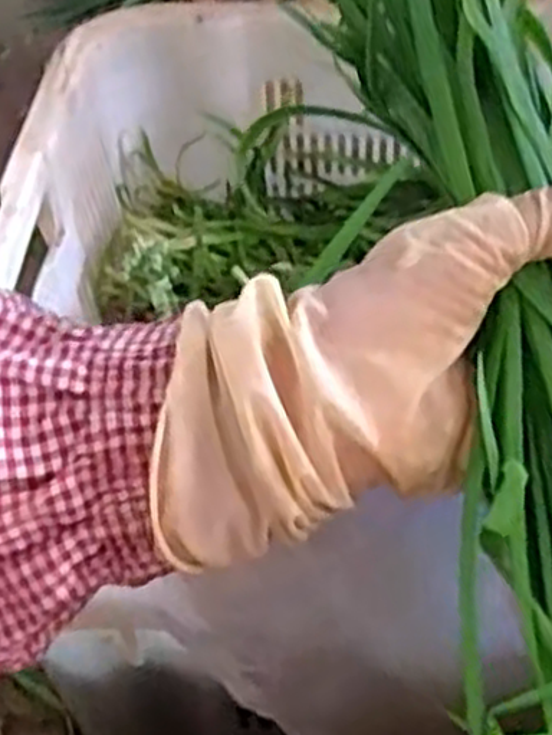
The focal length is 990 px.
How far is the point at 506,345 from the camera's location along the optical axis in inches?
10.78

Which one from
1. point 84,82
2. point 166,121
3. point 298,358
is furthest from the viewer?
point 166,121

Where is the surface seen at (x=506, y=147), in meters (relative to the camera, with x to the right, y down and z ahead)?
(0.071, -0.068, 0.301)

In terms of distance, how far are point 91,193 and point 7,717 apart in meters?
0.376

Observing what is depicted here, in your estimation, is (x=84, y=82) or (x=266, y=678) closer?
(x=266, y=678)

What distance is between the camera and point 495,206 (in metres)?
0.273

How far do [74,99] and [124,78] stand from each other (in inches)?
2.08

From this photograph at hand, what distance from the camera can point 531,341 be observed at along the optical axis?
10.85 inches

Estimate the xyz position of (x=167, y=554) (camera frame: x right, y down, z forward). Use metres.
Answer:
(-0.027, 0.046, 0.259)

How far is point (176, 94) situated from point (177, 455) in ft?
1.733

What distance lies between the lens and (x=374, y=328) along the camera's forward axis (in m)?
0.256

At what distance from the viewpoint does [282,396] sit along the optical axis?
24.8cm

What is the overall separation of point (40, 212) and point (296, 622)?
326 mm

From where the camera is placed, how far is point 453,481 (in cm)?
26.8

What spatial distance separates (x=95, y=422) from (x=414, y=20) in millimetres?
168

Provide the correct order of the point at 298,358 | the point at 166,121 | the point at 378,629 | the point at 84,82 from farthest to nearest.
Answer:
the point at 166,121
the point at 84,82
the point at 378,629
the point at 298,358

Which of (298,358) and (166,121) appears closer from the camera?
(298,358)

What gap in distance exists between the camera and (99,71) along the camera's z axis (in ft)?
2.192

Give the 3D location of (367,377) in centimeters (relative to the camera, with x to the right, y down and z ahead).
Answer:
(2.3, 0.2, 25.5)

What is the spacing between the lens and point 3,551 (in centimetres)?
26.1

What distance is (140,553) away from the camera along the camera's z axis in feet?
0.866

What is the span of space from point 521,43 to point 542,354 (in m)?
0.107

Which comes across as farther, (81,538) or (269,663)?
(269,663)
